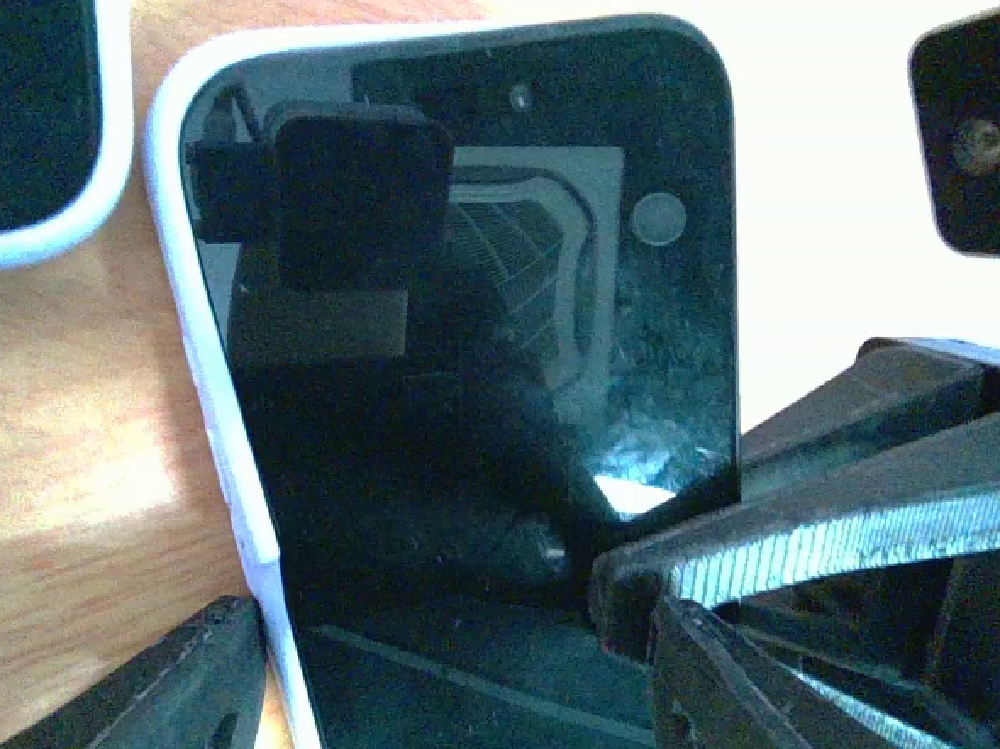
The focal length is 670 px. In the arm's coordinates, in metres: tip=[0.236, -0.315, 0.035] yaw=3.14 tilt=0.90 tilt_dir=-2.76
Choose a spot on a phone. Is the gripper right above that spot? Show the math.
Phone: pixel (475, 339)
Where the gripper would land: (452, 634)
Offset right in the picture ≈ 0.002 m
Offset up in the picture ≈ 0.042 m
Picture right, in the arm's axes = (cos(yaw), sin(yaw)) = (cos(3.14), sin(3.14)) = (-1.000, 0.002)
Picture up, in the arm's axes = (-sin(yaw), cos(yaw)) = (-0.002, -1.000)
Move = offset right · picture right + offset up · picture up = 0.002 · (-1.000, 0.002) + 0.042 · (-0.002, -1.000) = (-0.002, -0.042) m
Target = tip + move = (0.236, -0.315) + (-0.002, -0.042) = (0.234, -0.357) m
Distance to move = √((-0.002)² + (-0.042)²) = 0.042 m
Lined up (within 0.02 m)? 0.042 ≥ 0.02, so no
